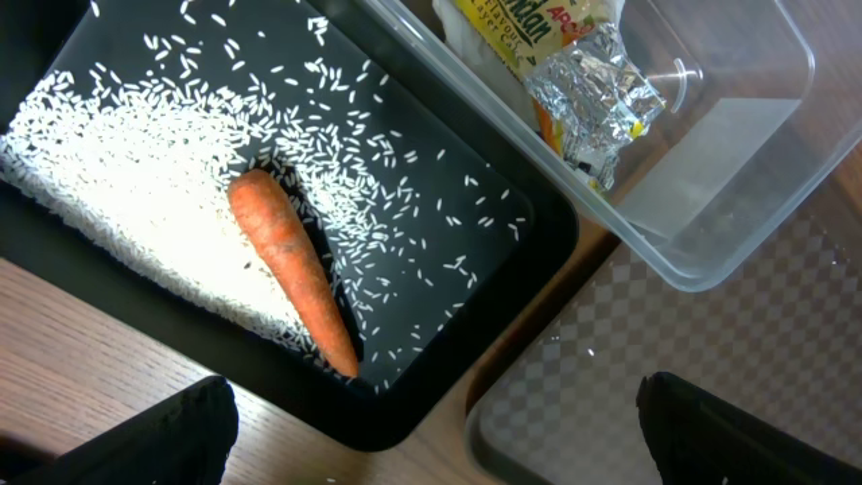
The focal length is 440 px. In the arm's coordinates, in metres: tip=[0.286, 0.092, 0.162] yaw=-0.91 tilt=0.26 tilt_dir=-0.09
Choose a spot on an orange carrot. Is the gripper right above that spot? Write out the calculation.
Orange carrot: at (261, 208)
Spot straight below the gripper: (381, 224)
Error right in the image ≈ -0.061 m
Error up in the image ≈ 0.016 m
Image right, in the arm's axes = (cos(yaw), sin(yaw)) = (cos(-0.91), sin(-0.91)) = (0.614, -0.790)
Image up, in the arm's axes = (-sin(yaw), cos(yaw)) = (0.790, 0.614)
Move = error right * image right + error up * image up = -0.061 * (0.614, -0.790) + 0.016 * (0.790, 0.614) = (-0.025, 0.058) m
Goal = tip + move = (0.286, 0.092) + (-0.025, 0.058) = (0.261, 0.150) m
Distance to move = sqrt((-0.025)^2 + 0.058^2) = 0.063 m
Lined up (within 0.02 m)? 0.063 >= 0.02, so no
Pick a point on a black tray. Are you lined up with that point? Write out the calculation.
Black tray: at (369, 419)
Spot straight below the gripper: (381, 224)
Error right in the image ≈ -0.011 m
Error up in the image ≈ -0.128 m
Image right, in the arm's axes = (cos(yaw), sin(yaw)) = (cos(-0.91), sin(-0.91)) = (0.614, -0.790)
Image up, in the arm's axes = (-sin(yaw), cos(yaw)) = (0.790, 0.614)
Move = error right * image right + error up * image up = -0.011 * (0.614, -0.790) + (-0.128) * (0.790, 0.614) = (-0.108, -0.070) m
Goal = tip + move = (0.286, 0.092) + (-0.108, -0.070) = (0.178, 0.022) m
Distance to move = sqrt((-0.108)^2 + (-0.070)^2) = 0.129 m
Lined up (within 0.02 m)? 0.129 >= 0.02, so no
